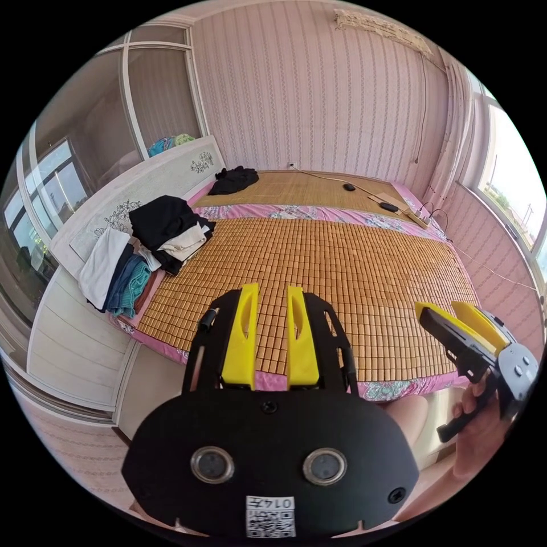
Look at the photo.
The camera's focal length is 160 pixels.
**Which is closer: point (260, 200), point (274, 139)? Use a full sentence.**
Out of point (260, 200) and point (274, 139), closest to the camera is point (260, 200).

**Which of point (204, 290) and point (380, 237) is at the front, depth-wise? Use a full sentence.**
Depth-wise, of point (204, 290) and point (380, 237), the nearer is point (204, 290).

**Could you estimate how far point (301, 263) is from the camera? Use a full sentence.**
From the viewpoint of this photo, point (301, 263) is 77.5 cm away.

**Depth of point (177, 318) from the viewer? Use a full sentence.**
The distance between the camera and point (177, 318) comes out to 63.6 cm.

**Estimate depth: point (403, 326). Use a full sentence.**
Point (403, 326) sits 51.9 cm from the camera.

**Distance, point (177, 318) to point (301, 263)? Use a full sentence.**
As the crow flies, point (177, 318) to point (301, 263) is 64.1 cm.

